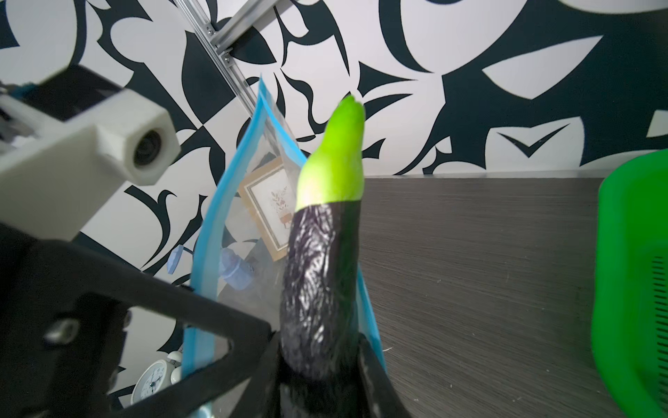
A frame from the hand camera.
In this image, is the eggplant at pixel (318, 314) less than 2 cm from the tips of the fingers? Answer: no
